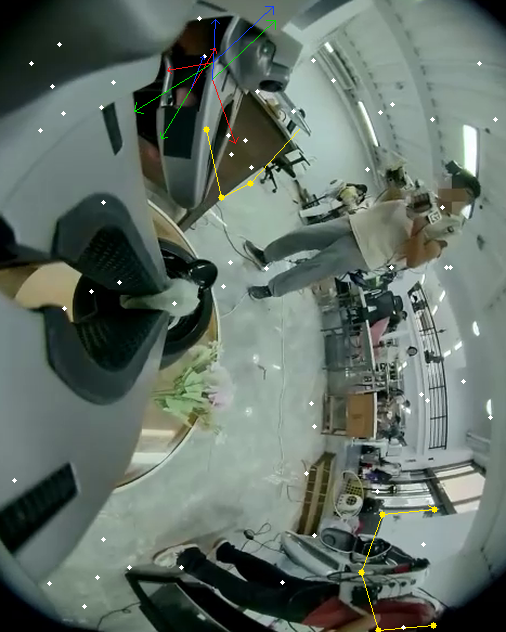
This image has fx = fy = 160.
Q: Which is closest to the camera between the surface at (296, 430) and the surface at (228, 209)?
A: surface at (228, 209)
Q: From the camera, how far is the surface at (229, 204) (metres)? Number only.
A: 1.23
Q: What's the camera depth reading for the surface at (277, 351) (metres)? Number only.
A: 1.39
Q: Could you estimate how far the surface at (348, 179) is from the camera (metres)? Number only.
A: 3.62
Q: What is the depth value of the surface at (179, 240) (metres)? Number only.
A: 0.35
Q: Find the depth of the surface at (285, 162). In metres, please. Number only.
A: 1.79
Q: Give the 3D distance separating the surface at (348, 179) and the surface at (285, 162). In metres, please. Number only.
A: 3.54
